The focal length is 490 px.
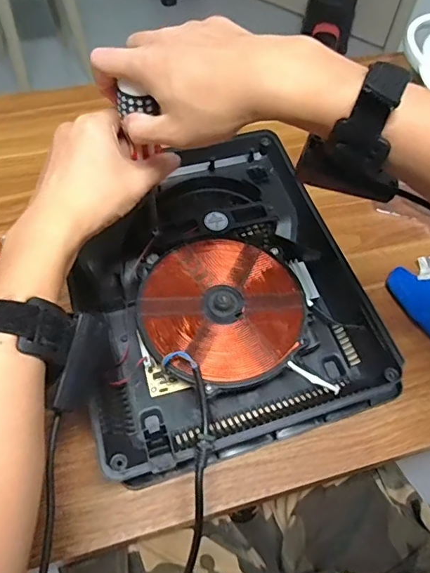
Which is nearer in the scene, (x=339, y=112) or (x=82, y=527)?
(x=339, y=112)

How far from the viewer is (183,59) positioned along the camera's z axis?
1.014ft

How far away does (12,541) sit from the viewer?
0.258 metres

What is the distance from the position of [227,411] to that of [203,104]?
0.268m

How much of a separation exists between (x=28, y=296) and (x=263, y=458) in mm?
258

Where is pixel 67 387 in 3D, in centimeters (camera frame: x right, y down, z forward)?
(-10.0, 6.8, 33.5)

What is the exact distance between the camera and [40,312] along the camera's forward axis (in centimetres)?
30.0

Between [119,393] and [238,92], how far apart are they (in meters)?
0.283

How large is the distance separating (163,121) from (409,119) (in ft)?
0.523

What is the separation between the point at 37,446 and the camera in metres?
0.288

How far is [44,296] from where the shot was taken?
305mm

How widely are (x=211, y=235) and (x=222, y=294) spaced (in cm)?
8.2

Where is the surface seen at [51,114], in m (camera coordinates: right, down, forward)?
(-0.224, -0.235, 0.663)

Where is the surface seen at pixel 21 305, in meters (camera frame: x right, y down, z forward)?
(-0.115, 0.011, 0.294)

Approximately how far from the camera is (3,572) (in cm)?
24.9

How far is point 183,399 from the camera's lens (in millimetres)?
445

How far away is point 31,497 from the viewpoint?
277mm

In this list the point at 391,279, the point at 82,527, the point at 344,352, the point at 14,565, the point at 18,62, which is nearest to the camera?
the point at 14,565

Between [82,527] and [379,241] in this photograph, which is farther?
[379,241]

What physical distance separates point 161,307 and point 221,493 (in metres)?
0.170

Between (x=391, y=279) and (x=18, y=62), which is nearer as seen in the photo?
(x=391, y=279)

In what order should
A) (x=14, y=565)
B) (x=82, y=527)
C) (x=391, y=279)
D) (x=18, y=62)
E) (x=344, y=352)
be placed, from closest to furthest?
(x=14, y=565) < (x=82, y=527) < (x=344, y=352) < (x=391, y=279) < (x=18, y=62)

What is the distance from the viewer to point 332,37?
78.77 inches
